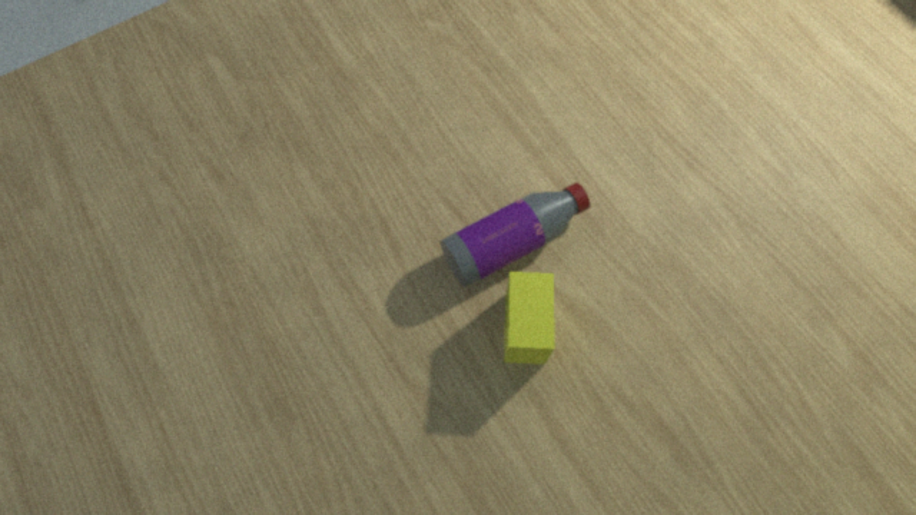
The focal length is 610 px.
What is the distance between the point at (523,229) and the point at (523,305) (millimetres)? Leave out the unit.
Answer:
80
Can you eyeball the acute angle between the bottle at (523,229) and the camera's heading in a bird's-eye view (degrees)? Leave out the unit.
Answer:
62
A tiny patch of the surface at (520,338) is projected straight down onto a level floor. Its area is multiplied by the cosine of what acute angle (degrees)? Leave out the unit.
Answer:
0
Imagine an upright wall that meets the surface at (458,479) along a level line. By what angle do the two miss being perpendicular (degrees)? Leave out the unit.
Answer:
0
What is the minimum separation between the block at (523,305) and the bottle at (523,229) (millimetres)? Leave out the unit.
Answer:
19
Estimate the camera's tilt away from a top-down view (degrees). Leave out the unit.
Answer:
22
